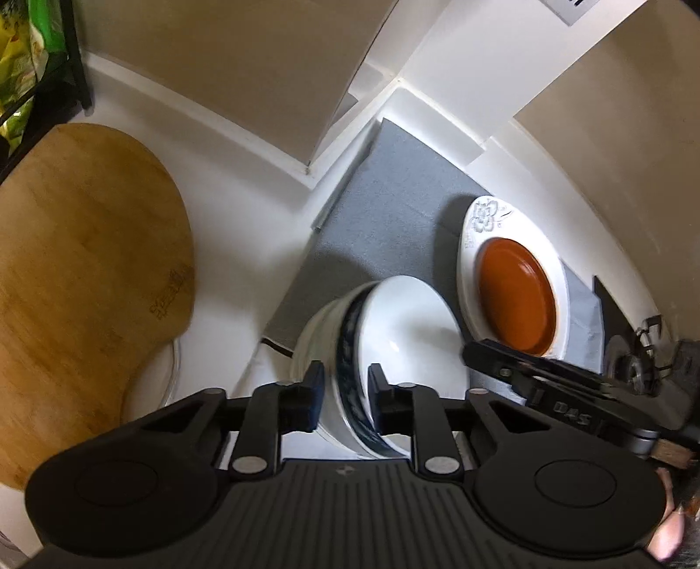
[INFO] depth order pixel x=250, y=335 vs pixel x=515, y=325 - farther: pixel x=515, y=325
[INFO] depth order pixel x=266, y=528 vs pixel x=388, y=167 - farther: pixel x=388, y=167
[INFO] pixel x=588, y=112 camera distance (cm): 35.7
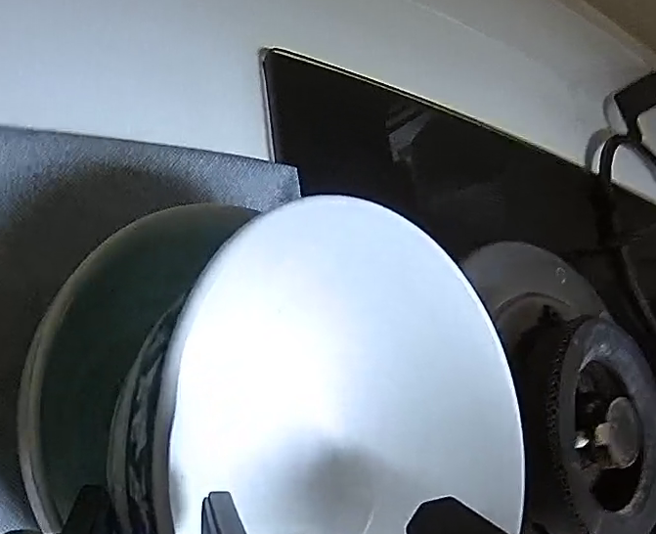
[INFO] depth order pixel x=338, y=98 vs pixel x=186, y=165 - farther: pixel x=338, y=98
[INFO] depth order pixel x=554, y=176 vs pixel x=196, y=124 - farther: pixel x=554, y=176
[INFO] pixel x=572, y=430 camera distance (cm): 30.3
